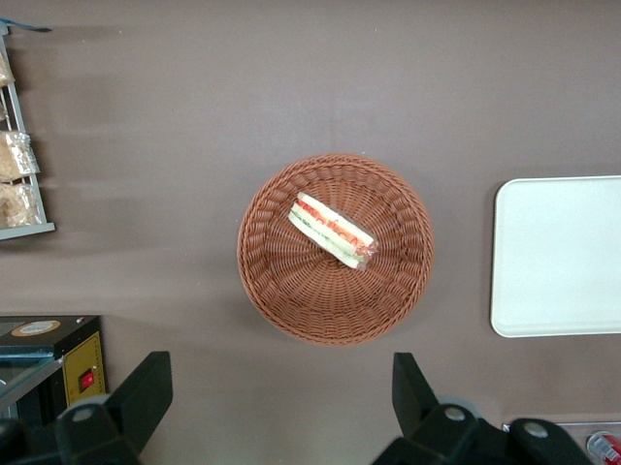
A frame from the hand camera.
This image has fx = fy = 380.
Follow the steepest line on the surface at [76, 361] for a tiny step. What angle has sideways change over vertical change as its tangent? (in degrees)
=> 2 deg
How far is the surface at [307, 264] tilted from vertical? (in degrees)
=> 89 deg
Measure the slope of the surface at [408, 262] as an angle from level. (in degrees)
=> 54 deg
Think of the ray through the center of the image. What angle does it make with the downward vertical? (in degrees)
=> 8 deg
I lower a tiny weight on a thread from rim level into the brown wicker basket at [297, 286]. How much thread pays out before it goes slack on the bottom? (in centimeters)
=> 4.8 centimetres
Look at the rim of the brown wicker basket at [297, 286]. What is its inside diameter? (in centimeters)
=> 27.4 centimetres
